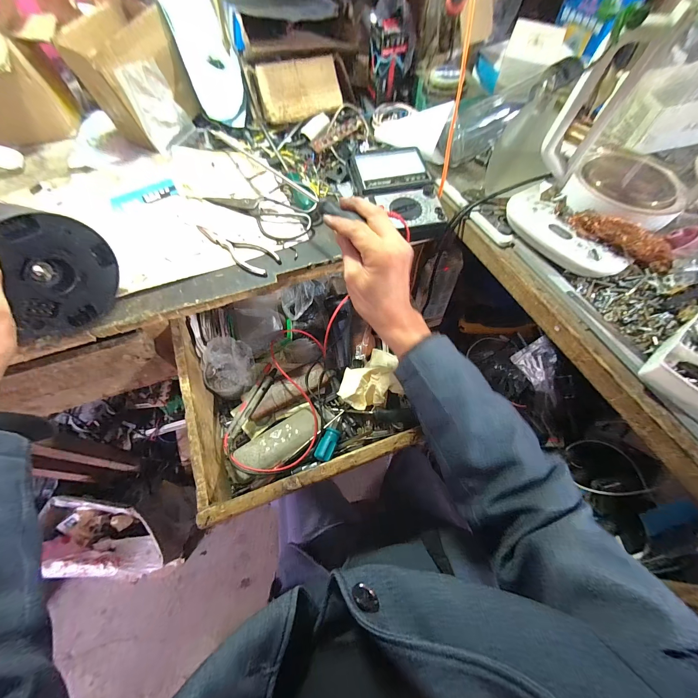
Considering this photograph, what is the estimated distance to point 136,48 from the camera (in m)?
0.461

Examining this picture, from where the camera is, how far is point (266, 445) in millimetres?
461

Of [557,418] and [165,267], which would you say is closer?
[165,267]

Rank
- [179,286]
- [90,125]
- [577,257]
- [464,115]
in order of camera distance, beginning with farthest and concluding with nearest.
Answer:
[90,125] → [464,115] → [179,286] → [577,257]

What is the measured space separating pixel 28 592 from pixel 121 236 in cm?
42.9

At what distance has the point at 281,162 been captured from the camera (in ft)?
1.681

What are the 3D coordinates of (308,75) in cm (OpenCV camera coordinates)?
(-7.1, -47.8, 51.6)

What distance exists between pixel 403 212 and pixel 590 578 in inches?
16.78

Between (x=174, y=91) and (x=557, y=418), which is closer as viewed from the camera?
(x=174, y=91)

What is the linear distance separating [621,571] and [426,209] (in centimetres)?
42.6

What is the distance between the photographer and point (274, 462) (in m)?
0.449

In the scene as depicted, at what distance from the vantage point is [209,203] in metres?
0.482

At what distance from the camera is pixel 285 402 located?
49.8 cm

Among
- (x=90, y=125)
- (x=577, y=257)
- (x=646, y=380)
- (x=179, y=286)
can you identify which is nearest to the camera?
(x=646, y=380)

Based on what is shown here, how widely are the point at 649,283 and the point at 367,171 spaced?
0.394 m

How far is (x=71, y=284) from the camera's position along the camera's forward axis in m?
0.350

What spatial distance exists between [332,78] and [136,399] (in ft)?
2.961

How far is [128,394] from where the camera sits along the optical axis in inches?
33.62

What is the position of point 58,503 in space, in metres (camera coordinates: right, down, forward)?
(-0.815, 0.434, 0.826)

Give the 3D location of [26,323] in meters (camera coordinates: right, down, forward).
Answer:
(-0.351, -0.028, 0.321)

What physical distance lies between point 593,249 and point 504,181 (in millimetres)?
171

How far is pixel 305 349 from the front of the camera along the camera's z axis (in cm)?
54.1

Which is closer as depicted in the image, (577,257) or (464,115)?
(577,257)
